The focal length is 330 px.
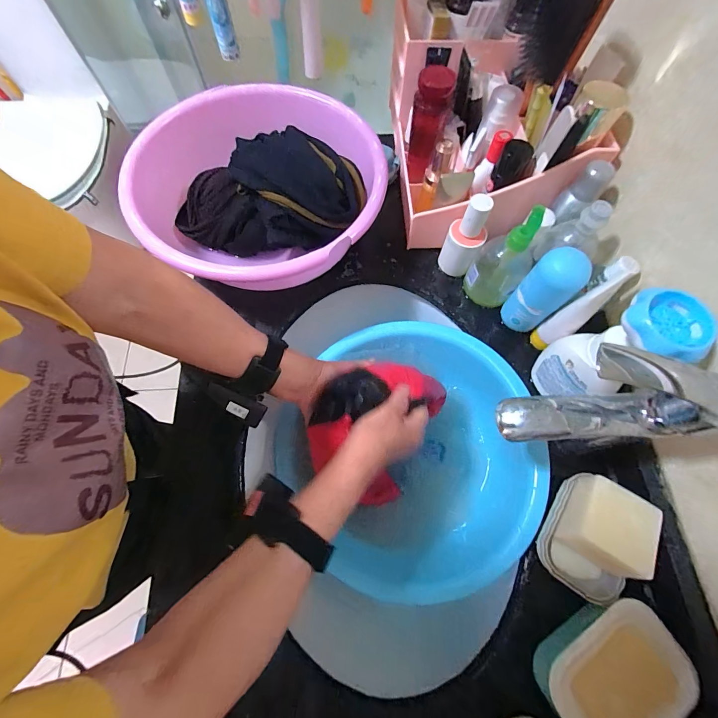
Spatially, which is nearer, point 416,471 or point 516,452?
point 516,452

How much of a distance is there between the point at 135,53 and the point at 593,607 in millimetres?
1957

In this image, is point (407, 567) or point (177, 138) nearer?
point (407, 567)

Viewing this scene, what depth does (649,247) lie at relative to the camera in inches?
14.43

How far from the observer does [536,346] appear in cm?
46.1

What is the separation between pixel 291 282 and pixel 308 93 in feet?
0.935

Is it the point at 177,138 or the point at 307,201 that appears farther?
the point at 177,138

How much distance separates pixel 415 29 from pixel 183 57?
125.2 cm

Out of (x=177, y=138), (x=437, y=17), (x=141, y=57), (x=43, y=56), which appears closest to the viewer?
(x=437, y=17)

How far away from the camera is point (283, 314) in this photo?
18.77 inches

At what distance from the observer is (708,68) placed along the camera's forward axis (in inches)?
11.87

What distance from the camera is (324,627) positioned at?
360 mm

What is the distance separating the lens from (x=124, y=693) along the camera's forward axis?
189mm

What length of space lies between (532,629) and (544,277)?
37.9 centimetres

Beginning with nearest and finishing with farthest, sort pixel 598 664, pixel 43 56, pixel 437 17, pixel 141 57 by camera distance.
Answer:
pixel 598 664 < pixel 437 17 < pixel 43 56 < pixel 141 57

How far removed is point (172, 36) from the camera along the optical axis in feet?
3.951

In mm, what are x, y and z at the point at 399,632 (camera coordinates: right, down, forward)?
(44, 297, 362)

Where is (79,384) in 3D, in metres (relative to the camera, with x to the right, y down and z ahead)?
(-0.193, 0.018, 0.230)

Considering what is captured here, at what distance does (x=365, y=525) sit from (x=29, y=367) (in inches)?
15.23

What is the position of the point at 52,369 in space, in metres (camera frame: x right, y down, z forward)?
(-0.191, 0.007, 0.208)

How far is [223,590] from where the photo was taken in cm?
24.4

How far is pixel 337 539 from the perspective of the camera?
42.9cm

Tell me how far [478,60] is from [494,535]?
0.637 meters
